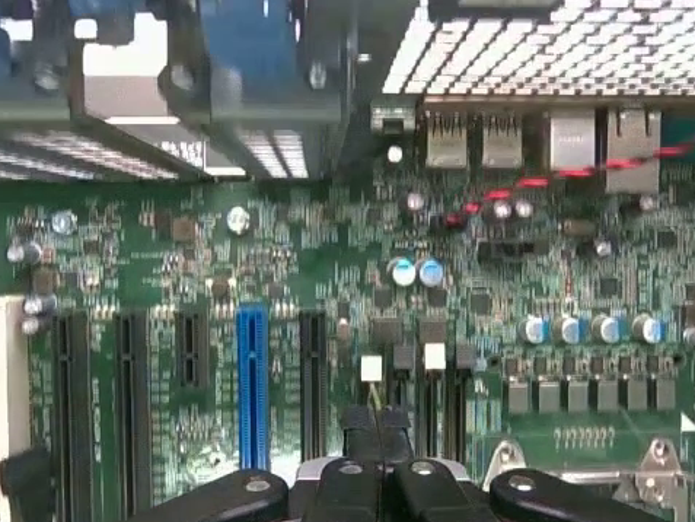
What's the camera depth reading for the spot at pixel 64,244?
[A] 19.3 cm
[B] 30.6 cm

[A] 19.3 cm

Say the depth of the spot at pixel 509,355.
[A] 20.1 cm
[B] 11.5 cm

[A] 20.1 cm

Any idea how far the spot at pixel 405,333 is from the spot at pixel 691,301?
[A] 10.3 cm
[B] 20.5 cm

[A] 10.3 cm

